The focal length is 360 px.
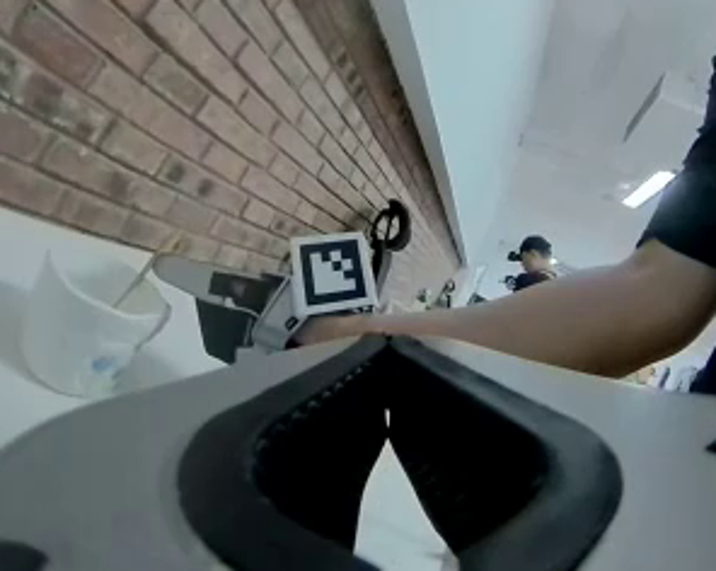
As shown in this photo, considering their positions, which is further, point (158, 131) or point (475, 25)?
point (475, 25)

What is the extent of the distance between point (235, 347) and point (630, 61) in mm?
3413

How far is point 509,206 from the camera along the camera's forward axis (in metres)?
5.036

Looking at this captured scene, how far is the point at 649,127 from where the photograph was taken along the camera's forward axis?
7.737 feet

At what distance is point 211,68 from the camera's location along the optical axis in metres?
0.496

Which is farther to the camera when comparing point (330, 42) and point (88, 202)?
point (330, 42)

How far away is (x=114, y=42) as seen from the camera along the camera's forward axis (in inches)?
13.84

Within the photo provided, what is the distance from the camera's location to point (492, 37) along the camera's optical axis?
1.119 m

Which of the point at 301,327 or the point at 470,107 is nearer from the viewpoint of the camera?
the point at 301,327

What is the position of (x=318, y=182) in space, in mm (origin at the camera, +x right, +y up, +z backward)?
(-111, 273, -961)

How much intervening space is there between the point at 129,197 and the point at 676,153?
12.698 ft

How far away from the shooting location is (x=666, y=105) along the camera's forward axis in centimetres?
199.6

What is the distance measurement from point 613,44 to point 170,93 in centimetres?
320.6

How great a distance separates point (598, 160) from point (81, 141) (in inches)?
189.78

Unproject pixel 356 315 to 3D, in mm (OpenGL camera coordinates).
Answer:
(-1, -25, -305)

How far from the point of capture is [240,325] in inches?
13.17

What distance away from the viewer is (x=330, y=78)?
74.5 cm

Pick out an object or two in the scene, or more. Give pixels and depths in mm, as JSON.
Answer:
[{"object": "cup", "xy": [85, 320], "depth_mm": 236}]
